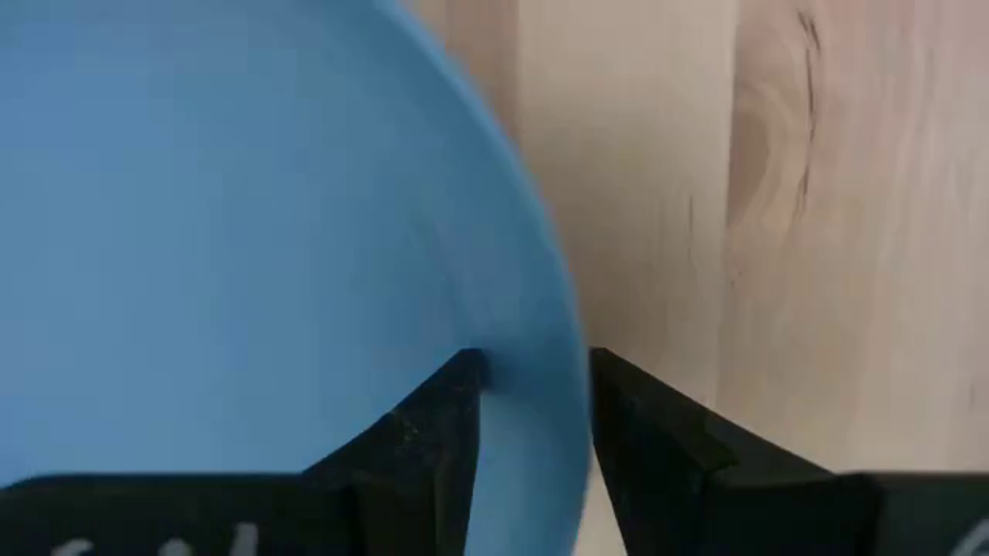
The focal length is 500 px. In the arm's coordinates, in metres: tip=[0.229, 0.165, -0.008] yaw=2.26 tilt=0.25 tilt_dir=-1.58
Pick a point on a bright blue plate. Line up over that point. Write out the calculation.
Bright blue plate: at (275, 237)
Going straight down, the gripper lands at: (541, 366)
Gap right in the image ≈ -0.064 m
Gap up in the image ≈ 0.027 m
Image right, in the arm's axes = (cos(yaw), sin(yaw)) = (cos(2.26), sin(2.26)) = (-0.636, 0.772)
Image up, in the arm's axes = (-sin(yaw), cos(yaw)) = (-0.772, -0.636)
Move = gap right × image right + gap up × image up = -0.064 × (-0.636, 0.772) + 0.027 × (-0.772, -0.636) = (0.020, -0.067) m
Target = tip + move = (0.229, 0.165) + (0.020, -0.067) = (0.249, 0.098) m
Distance to move = √(0.020² + (-0.067)²) = 0.070 m
Lined up before the move (within 0.02 m)? 0.070 ≥ 0.02, so no
